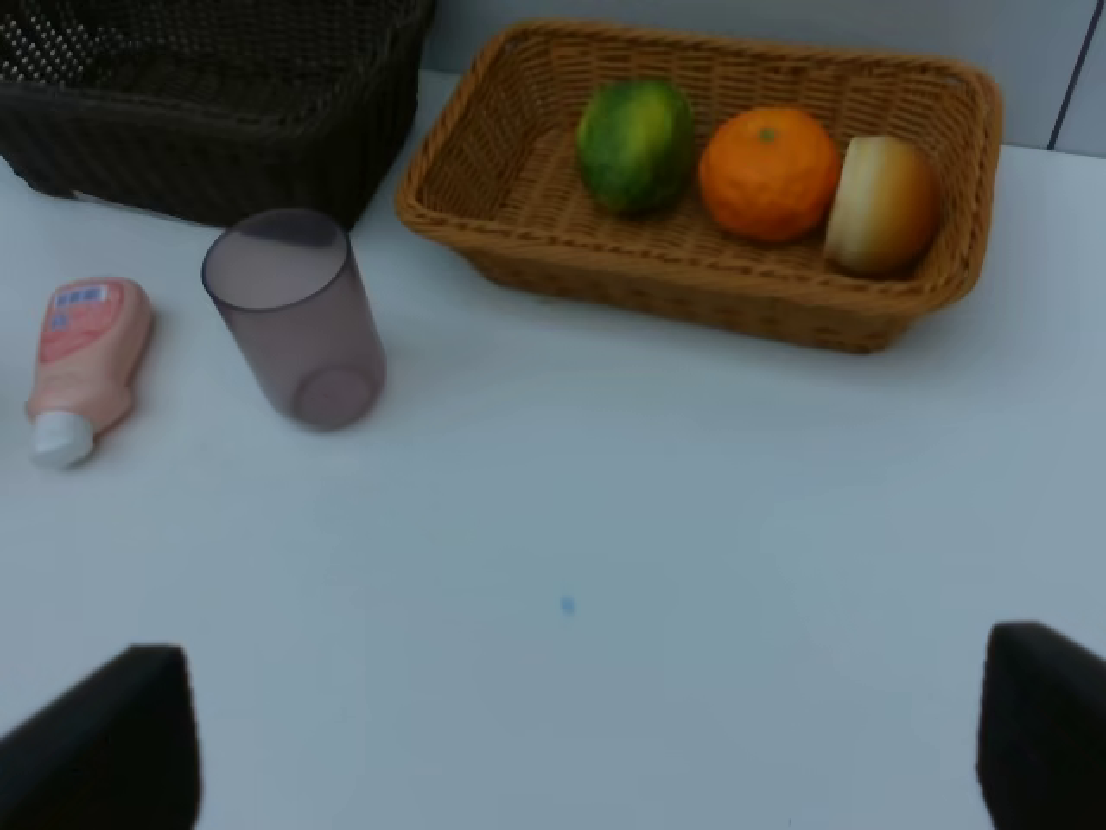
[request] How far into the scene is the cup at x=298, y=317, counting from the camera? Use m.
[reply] 0.420 m
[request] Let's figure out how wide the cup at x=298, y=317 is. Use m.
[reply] 0.058 m
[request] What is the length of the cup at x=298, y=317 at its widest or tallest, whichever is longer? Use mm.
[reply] 101 mm
